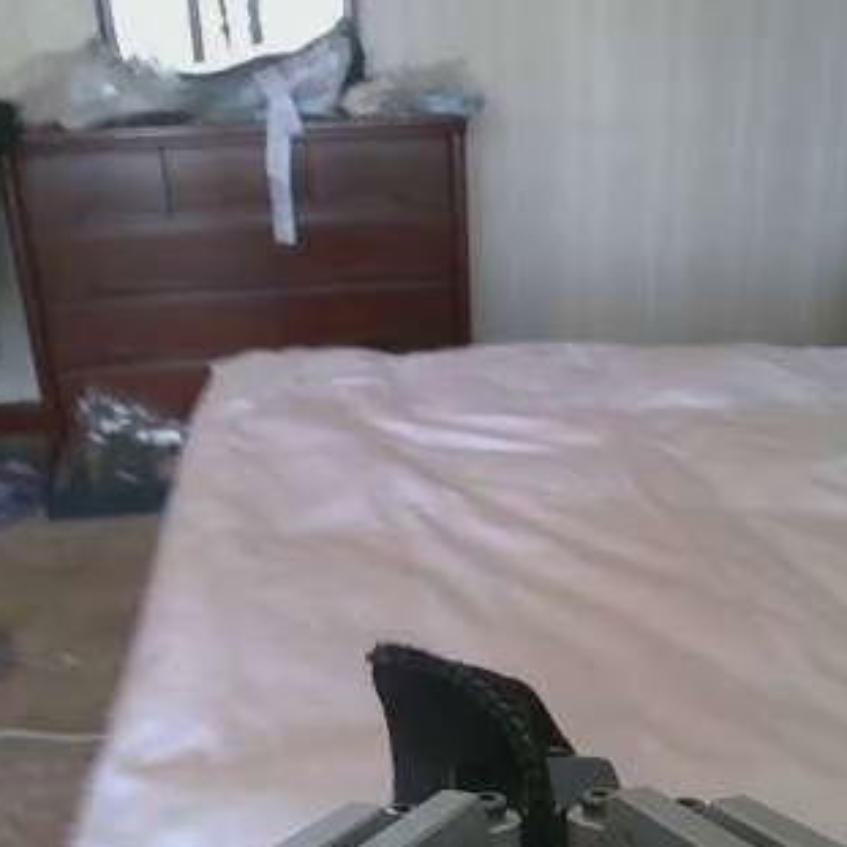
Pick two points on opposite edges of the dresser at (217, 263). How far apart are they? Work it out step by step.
True size ≈ 116.0 cm
Opposite edges: (22, 282), (467, 239)
Size in the image = √((467 - 22)² + (282 - 239)²) = 447 px
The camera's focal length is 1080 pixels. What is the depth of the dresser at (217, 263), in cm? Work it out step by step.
Depth = focal length × true size / size in the image = 1080 × 116.0 / 447 = 280.3 cm
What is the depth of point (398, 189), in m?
2.783
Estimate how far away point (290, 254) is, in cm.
279.9
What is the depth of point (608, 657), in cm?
70.8
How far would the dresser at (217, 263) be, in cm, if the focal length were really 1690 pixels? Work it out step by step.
Depth = focal length × true size / size in the image = 1690 × 116.0 / 447 = 438.6 cm
